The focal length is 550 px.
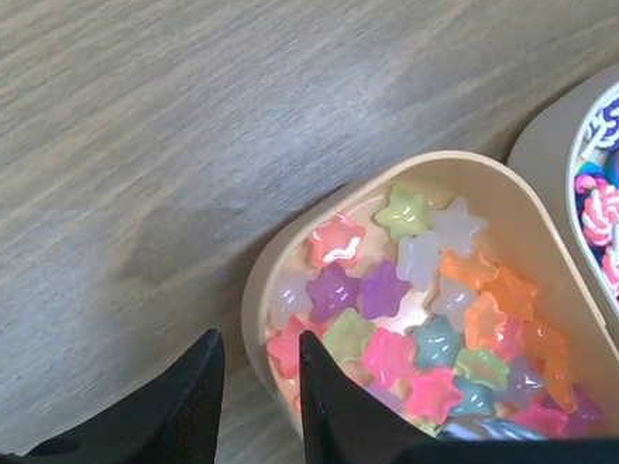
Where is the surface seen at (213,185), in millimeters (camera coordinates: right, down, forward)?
(-33, -16, 190)

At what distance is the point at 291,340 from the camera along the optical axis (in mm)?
183

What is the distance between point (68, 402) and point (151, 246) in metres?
0.06

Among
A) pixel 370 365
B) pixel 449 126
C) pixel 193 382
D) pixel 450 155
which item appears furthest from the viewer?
pixel 449 126

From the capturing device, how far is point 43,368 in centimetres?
17.4

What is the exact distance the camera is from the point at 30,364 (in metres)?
0.17

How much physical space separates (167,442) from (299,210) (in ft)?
0.42

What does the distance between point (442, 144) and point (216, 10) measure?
0.311 ft

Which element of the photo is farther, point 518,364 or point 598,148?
point 598,148

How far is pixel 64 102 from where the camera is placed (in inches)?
6.97

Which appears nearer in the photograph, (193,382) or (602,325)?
(193,382)

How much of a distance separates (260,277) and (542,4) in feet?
0.52

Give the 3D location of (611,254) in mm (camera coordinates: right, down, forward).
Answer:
(111, 9, 207)

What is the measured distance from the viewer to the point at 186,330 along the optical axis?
18.7 centimetres

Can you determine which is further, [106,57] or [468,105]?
[468,105]

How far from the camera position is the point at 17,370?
0.564 feet

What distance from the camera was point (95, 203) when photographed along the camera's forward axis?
179 mm

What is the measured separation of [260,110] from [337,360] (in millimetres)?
90

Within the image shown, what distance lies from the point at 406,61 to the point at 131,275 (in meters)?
0.13

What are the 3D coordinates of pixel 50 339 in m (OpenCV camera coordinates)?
(-0.085, 0.035, 0.175)

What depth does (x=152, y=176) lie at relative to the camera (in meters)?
0.18

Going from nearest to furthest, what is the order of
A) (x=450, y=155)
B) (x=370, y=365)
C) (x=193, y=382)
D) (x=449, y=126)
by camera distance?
(x=193, y=382) → (x=450, y=155) → (x=370, y=365) → (x=449, y=126)

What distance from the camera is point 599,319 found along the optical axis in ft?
0.59
